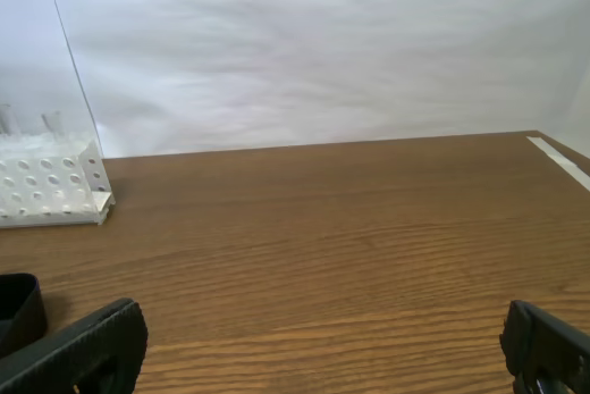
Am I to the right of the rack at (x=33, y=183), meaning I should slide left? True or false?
True
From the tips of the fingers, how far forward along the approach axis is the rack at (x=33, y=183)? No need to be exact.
Approx. 26 cm
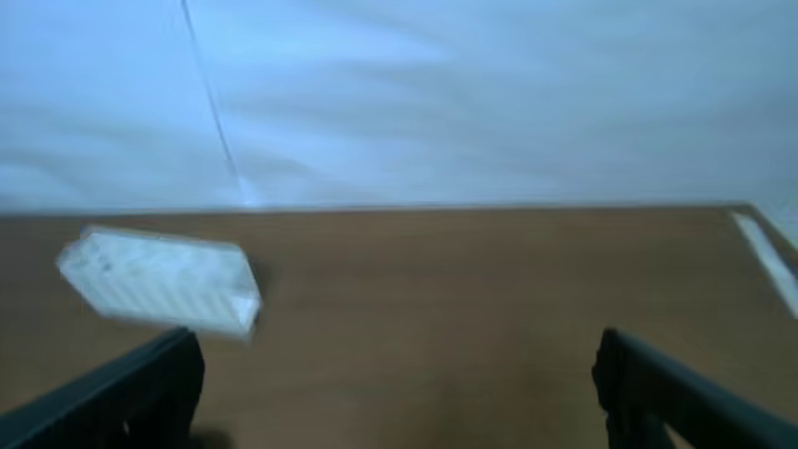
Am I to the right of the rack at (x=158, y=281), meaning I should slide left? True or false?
True
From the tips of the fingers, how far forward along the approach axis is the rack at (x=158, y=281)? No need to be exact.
Approx. 24 cm
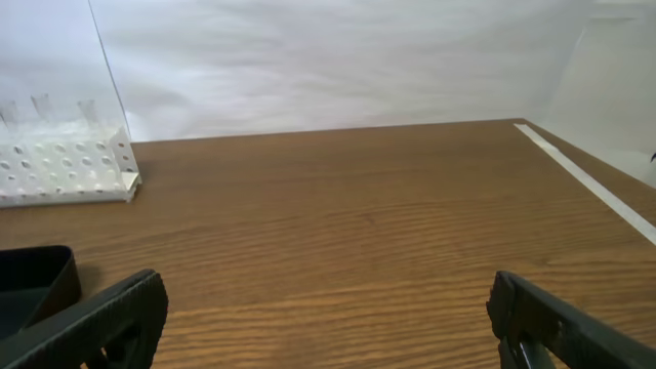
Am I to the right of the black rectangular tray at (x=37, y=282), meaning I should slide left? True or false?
True
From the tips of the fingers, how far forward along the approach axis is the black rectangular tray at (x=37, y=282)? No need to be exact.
Approx. 12 cm
